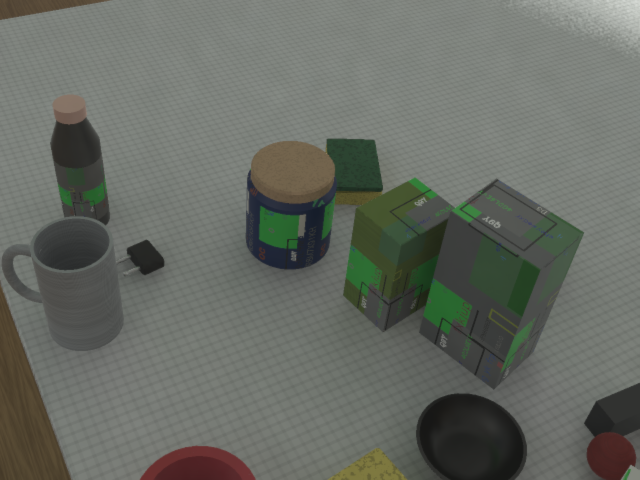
Camera-to-spot at pixel (369, 452) range?
[A] 673mm
[B] 450mm
[A] 673mm
What's the additional depth of the bottle at (78, 161) compared with the ball at (610, 455)?
[A] 119mm
[B] 221mm
[A] 119mm
Tell me the distance between the camera and the bowl at (470, 439).
[A] 712mm
[B] 403mm
[A] 712mm
In the actual world, the bottle at (78, 161) is how far from the box at (497, 280)?
[A] 414mm
[B] 848mm
[A] 414mm
Give me the range from the camera to the spot at pixel (278, 19).
[A] 5303mm
[B] 3236mm
[C] 1974mm
[D] 1205mm
[D] 1205mm
camera to the box at (497, 280) distance pls
[A] 147mm
[B] 317mm
[C] 1473mm
[D] 683mm
[D] 683mm
When you look at this photo, can you tell me which of the two, the spot at pixel (532, 282) or the spot at pixel (291, 163), is positioned farther away from the camera that took it?
[A] the spot at pixel (532, 282)
[B] the spot at pixel (291, 163)
[B] the spot at pixel (291, 163)
Tell me the distance between the spot at pixel (532, 282) and the bowl at (470, 439).
[A] 156mm
[B] 292mm
[A] 156mm
